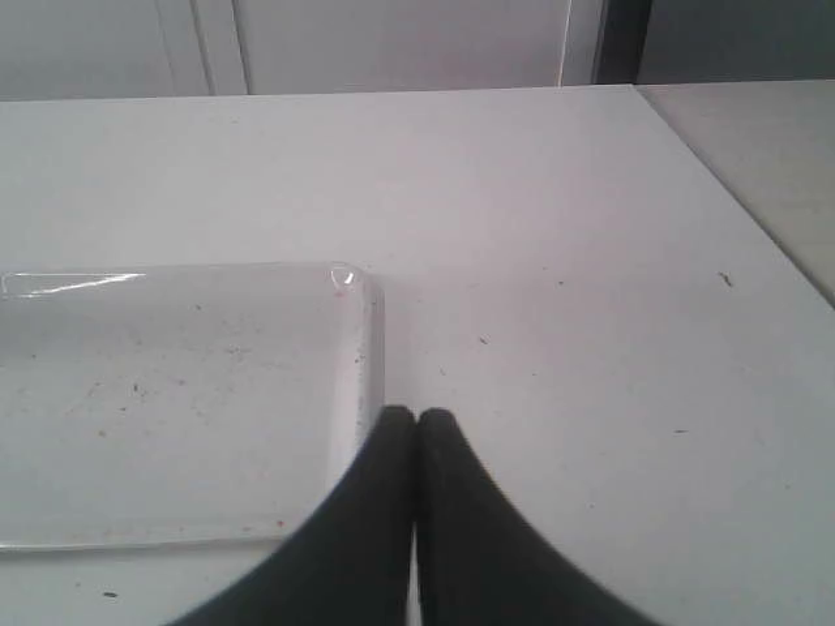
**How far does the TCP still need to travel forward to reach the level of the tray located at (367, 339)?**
9 in

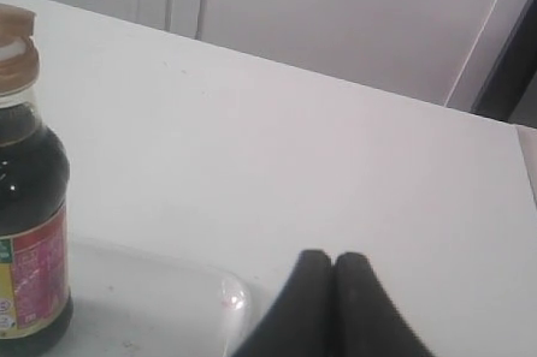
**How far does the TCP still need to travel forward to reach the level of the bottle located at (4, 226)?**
7 in

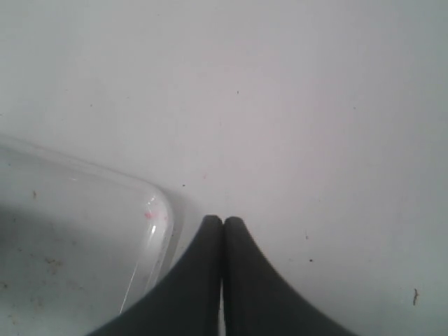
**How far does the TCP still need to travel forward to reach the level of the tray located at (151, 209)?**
5 in

